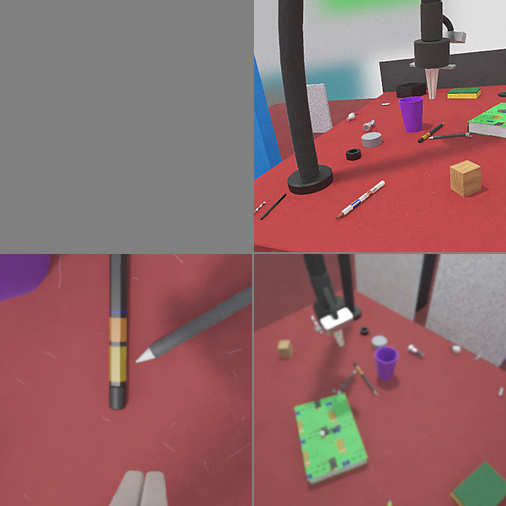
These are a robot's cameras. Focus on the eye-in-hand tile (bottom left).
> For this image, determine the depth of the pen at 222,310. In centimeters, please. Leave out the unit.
21.1
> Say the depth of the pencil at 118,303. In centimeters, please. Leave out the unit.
22.3
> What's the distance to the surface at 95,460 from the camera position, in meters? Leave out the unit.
0.259
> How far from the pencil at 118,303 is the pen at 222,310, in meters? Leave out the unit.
0.057
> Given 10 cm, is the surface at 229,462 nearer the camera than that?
no
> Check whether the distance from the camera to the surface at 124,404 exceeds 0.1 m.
yes
